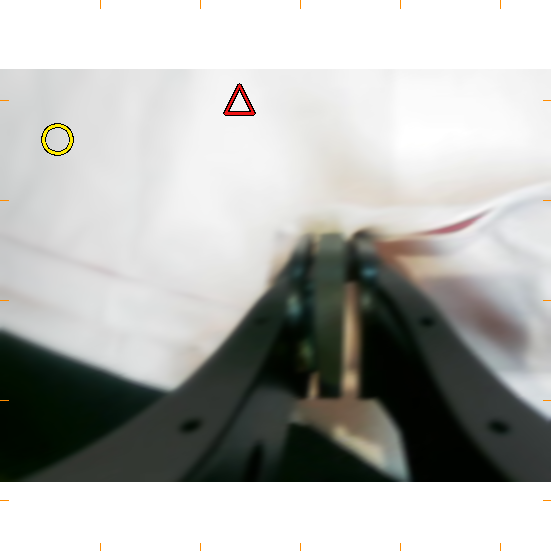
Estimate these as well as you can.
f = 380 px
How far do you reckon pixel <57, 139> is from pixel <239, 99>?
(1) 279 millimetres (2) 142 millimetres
(2) 142 millimetres
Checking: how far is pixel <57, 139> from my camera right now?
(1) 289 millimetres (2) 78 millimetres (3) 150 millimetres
(1) 289 millimetres
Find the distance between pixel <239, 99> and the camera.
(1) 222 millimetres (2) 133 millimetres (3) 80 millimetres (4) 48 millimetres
(1) 222 millimetres
